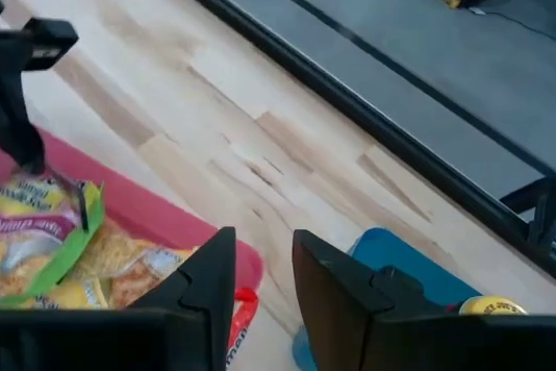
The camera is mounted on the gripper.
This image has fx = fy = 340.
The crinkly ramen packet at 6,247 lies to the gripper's left.
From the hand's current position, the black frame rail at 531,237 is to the right.
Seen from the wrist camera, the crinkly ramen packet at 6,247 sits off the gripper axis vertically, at 6.1 cm down.
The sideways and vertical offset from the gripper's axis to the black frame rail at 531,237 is 30.3 cm right and 12.1 cm down.
